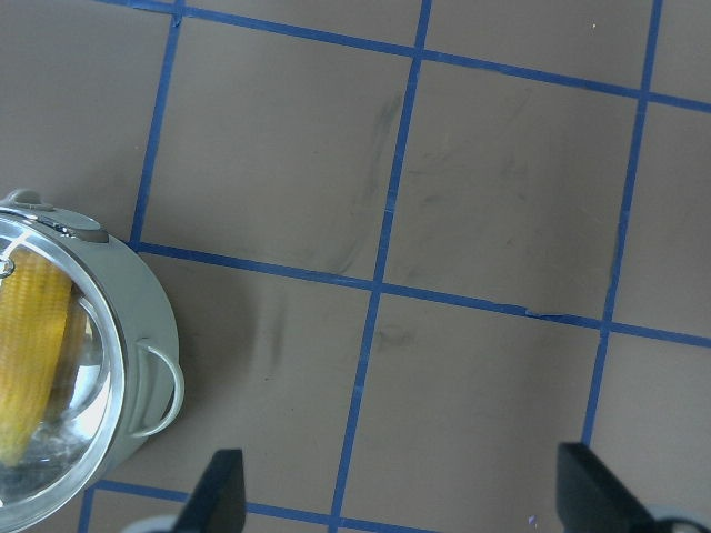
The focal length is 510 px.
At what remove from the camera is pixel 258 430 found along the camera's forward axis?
0.509 m

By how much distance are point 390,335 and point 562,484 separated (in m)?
0.373

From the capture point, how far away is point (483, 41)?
20.34 inches

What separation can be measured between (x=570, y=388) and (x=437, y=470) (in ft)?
0.519

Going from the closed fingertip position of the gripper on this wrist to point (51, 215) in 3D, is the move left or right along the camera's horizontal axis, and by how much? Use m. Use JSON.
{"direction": "left", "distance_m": 0.257}

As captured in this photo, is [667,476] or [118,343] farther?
[667,476]

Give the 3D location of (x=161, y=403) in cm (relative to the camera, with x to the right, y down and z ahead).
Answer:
(-17.2, 12.0, 43.9)

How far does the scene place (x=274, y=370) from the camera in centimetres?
51.0

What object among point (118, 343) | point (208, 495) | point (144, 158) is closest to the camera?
point (208, 495)

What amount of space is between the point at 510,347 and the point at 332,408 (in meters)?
0.189

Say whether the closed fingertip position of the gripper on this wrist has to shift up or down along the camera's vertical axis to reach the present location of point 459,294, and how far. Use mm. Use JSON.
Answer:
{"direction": "up", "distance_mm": 28}

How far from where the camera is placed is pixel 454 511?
51.6 centimetres

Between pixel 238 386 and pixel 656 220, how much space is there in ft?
1.490

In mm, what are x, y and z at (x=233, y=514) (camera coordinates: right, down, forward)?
(-33, 65, 131)

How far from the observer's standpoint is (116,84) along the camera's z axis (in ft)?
1.655

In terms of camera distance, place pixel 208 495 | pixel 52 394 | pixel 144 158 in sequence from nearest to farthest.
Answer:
pixel 208 495, pixel 52 394, pixel 144 158

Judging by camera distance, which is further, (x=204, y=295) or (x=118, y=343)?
(x=204, y=295)

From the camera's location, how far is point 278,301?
1.672ft

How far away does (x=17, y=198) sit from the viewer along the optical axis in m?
0.404

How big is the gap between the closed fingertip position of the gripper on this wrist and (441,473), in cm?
39.3

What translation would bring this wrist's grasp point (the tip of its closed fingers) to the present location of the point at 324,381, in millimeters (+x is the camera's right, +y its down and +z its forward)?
(-48, 58, 352)

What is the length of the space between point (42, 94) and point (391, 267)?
0.383m

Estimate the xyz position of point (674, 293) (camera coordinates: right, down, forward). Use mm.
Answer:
(319, 31, 523)

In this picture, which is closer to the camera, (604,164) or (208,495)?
(208,495)

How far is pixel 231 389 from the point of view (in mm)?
508

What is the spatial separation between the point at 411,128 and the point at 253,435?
34.5 cm

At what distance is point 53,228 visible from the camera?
0.390 meters
